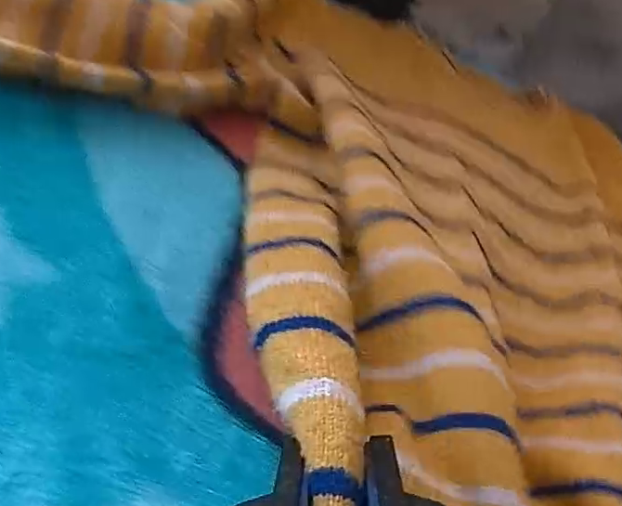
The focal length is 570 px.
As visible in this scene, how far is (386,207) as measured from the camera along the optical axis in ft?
0.694

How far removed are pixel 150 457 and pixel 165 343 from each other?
0.131 ft

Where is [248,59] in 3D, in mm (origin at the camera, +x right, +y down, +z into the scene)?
(-33, -100, 281)

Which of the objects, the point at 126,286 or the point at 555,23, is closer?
the point at 126,286

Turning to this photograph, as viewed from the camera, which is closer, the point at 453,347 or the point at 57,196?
the point at 453,347

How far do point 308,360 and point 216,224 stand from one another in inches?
3.92

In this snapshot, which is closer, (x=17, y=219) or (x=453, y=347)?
(x=453, y=347)

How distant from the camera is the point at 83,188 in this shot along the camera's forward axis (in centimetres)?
20.6

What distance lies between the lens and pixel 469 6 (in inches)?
17.69

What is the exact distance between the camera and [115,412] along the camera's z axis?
15.3 centimetres

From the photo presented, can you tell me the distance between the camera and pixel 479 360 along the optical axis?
162mm

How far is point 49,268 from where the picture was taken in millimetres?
176

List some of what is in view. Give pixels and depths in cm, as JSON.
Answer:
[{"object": "mustard striped knit sweater", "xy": [529, 328], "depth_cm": 23.8}]

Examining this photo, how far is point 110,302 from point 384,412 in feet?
0.310

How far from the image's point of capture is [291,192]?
0.725ft

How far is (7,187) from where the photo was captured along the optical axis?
19.1 centimetres

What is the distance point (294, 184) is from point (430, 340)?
0.303 ft

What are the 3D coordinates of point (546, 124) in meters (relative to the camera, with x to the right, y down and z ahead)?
(0.186, -0.105, 0.421)
